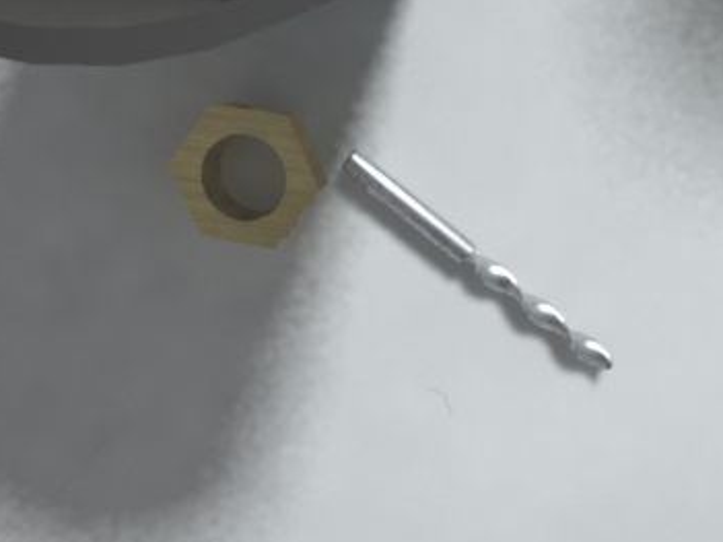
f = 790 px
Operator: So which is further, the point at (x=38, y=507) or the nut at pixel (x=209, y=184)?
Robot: point at (x=38, y=507)
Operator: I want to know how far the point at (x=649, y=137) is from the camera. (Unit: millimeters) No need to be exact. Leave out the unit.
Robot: 162
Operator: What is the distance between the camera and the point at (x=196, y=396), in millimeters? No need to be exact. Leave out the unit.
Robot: 185
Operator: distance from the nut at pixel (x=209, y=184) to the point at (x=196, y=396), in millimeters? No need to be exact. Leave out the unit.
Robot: 51
